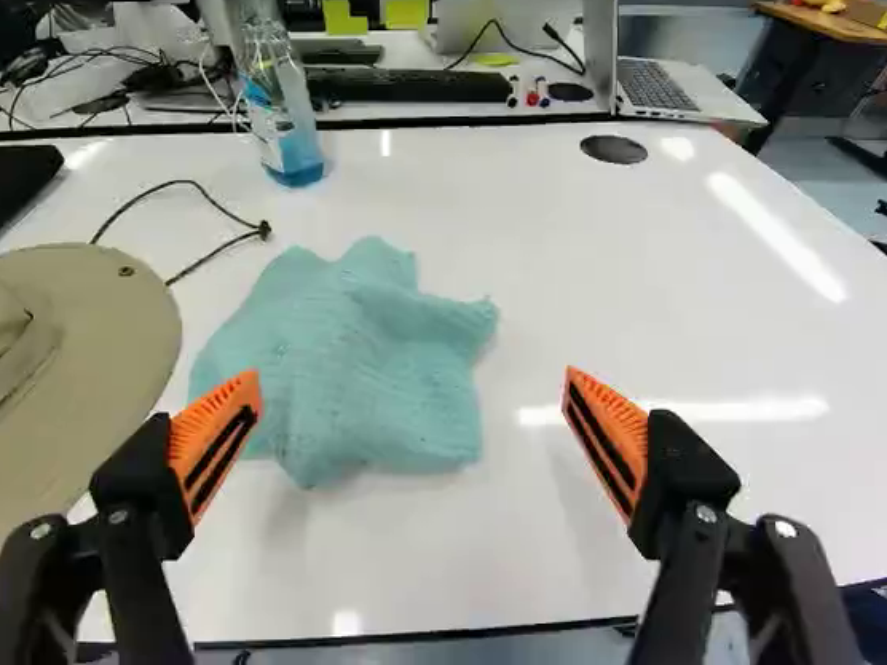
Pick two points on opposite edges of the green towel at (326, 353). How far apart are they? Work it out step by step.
True size ≈ 19.3 cm
Endpoints: (239, 307), (481, 436)
Apparent size = sqrt((481 - 239)^2 + (436 - 307)^2) = 274 px
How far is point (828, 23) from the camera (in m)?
1.409
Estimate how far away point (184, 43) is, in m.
0.574
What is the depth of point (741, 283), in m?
0.345
